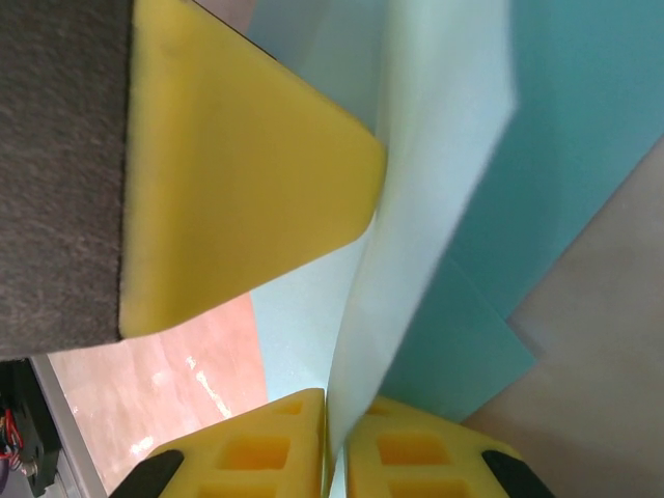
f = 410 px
[INFO] camera depth of pixel column 306, row 466 (centimeters): 6.1
[INFO] depth of pixel column 613, row 370 (centimeters): 6.2
[INFO] pixel column 598, row 246 ↔ pixel column 372, row 145 distance (centimeters): 4.1
[INFO] pixel column 372, row 145 or pixel column 189, row 423 farther away: pixel column 189, row 423
[INFO] depth reading for pixel column 107, row 351 (centimeters): 20.0
[INFO] depth at pixel column 598, row 246 (centimeters): 6.2
